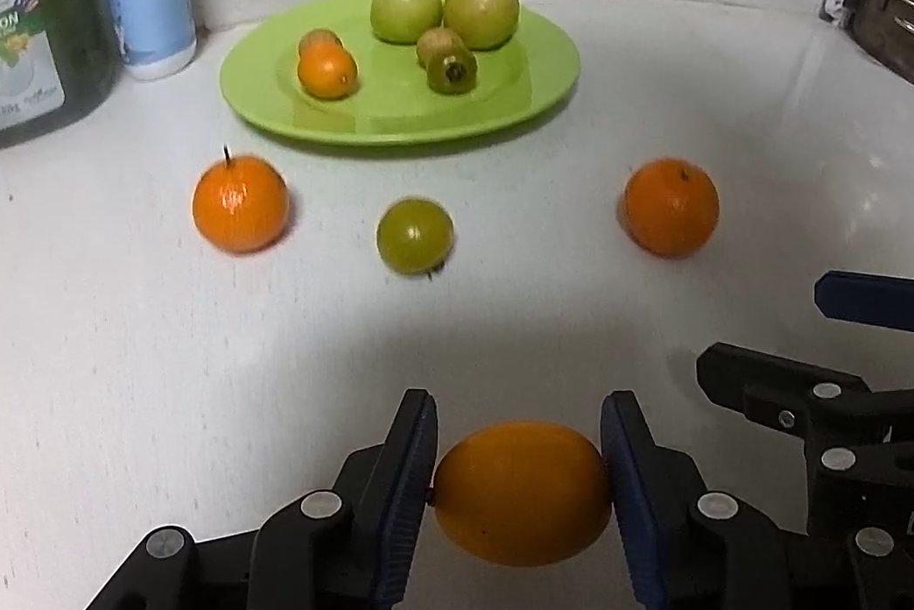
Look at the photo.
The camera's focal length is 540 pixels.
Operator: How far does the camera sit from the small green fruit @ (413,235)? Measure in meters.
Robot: 0.191m.
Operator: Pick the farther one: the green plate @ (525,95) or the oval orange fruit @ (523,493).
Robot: The green plate.
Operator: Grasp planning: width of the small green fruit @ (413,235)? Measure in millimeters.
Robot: 29mm.
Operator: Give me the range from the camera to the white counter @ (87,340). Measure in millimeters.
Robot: 163mm.
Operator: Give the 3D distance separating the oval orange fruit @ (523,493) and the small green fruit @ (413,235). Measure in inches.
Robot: 4.6in.
